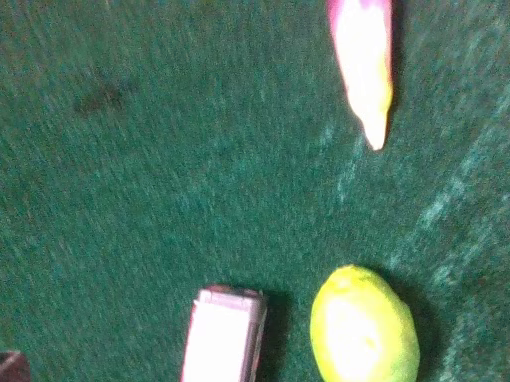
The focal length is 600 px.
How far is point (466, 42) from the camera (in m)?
0.383
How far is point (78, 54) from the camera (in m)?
0.402
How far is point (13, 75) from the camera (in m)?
0.406
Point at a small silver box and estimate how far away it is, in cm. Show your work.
Pixel: (228, 315)
Opposite edges: (185, 348), (257, 361)
Size in pixels = √((257 - 185)² + (361 - 348)²) = 73 px
True size ≈ 4.4 cm
Depth = focal length · true size / size in pixels = 600 · 4.4 / 73 = 36.2 cm
